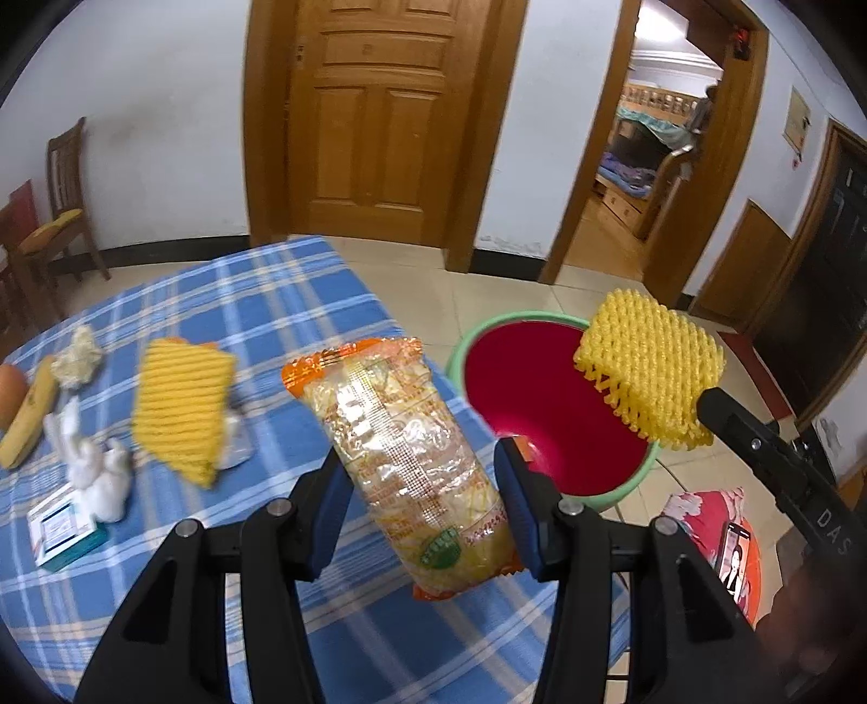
In camera coordinates, the plastic wrapper at (401,445) has a depth of 100 mm.
The plastic wrapper at (401,445) has a width of 37 mm.
